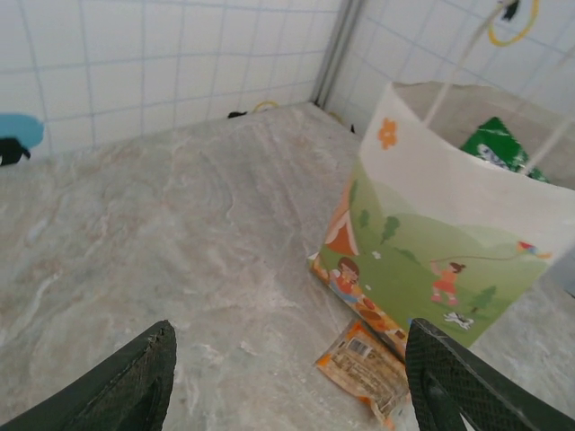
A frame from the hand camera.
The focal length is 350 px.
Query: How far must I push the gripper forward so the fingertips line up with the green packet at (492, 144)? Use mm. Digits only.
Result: 250
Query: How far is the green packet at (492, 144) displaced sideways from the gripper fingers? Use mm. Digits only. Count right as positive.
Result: 189
